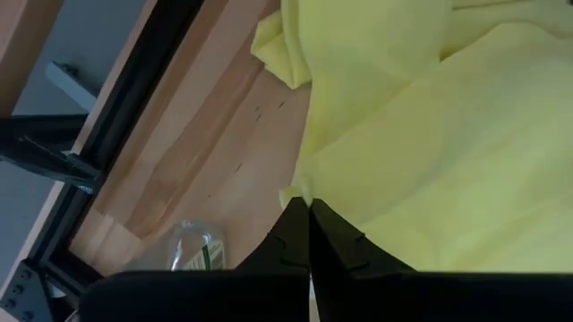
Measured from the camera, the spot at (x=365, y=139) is 21.4 cm away.
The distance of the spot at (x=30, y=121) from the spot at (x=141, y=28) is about 13.6 cm.
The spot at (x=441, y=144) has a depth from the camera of 20.7 cm.
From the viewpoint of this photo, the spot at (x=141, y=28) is 21.8 cm away.
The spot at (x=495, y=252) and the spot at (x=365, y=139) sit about 13.0 cm from each other.
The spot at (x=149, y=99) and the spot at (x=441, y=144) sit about 23.1 cm from each other.
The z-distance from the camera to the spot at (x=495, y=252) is 21.5 cm.
